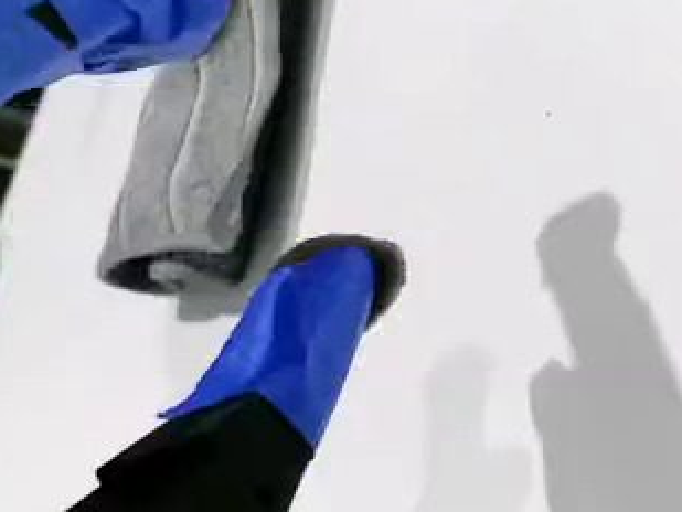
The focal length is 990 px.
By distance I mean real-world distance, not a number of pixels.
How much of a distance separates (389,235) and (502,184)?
38 millimetres

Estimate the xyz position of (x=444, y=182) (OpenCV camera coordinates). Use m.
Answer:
(0.019, -0.013, 0.182)

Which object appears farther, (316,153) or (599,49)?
(316,153)

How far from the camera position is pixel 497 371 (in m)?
0.157

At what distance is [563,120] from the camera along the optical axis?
153mm

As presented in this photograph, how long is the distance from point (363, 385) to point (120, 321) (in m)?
0.190

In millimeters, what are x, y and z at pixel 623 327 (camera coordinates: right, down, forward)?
(38, 10, 133)

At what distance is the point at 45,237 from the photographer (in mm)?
533

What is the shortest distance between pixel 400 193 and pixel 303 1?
0.093 m

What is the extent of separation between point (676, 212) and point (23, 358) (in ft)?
1.423

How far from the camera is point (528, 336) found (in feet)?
0.496

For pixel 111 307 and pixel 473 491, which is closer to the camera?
pixel 473 491

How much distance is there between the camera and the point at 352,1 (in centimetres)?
23.7

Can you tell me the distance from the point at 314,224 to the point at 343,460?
0.188 feet

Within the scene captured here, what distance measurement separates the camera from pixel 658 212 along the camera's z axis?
0.427 ft

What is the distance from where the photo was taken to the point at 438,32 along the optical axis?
195 millimetres

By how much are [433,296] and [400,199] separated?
0.085 ft

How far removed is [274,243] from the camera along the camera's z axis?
0.250m

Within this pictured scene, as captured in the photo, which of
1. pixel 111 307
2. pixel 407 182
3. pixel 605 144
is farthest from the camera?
pixel 111 307

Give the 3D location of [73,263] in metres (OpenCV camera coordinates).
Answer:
(-0.116, 0.003, 0.456)

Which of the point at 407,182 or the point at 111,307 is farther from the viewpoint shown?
the point at 111,307

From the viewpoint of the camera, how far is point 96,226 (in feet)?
1.436

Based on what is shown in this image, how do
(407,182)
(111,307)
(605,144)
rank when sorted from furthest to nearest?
1. (111,307)
2. (407,182)
3. (605,144)
